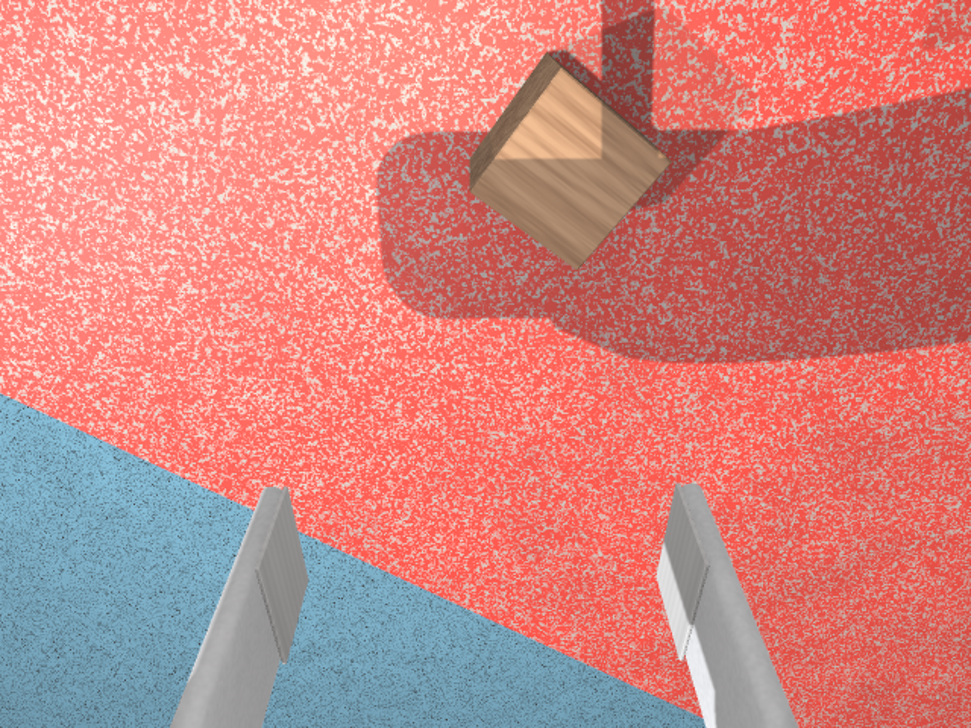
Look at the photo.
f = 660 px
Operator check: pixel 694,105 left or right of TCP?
right
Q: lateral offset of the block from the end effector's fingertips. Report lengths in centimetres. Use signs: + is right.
2.9
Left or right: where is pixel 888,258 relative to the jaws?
right
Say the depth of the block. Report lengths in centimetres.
23.0
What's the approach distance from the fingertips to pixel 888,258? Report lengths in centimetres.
20.8
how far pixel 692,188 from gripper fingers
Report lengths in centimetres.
22.8
